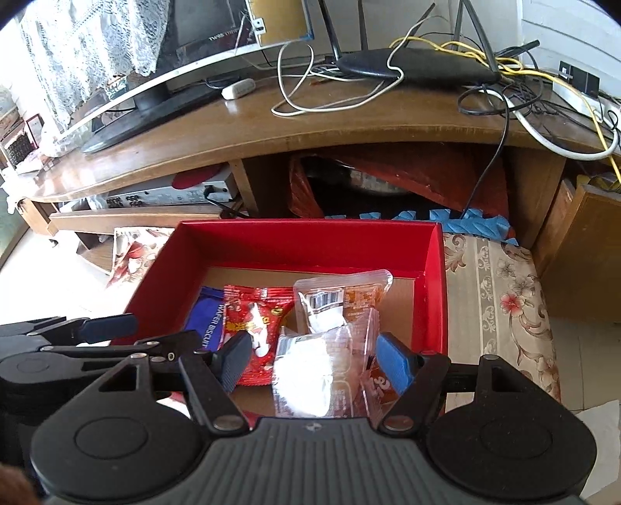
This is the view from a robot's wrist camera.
Operator: What's the range from the camera to the red candy pack at 254,322, in cm? A rough figure will do.
Robot: 25cm
Operator: Given the red box at 310,241 and the spot at pixel 328,346, return the one closer to the camera.
Robot: The spot at pixel 328,346
Operator: Of the blue wafer biscuit pack at 205,322 and the spot at pixel 223,28, which one is farther from the camera?
Robot: The spot at pixel 223,28
Operator: I'd like to know which is nearer the camera: the spot at pixel 512,171 or the spot at pixel 120,86.
Robot: The spot at pixel 512,171
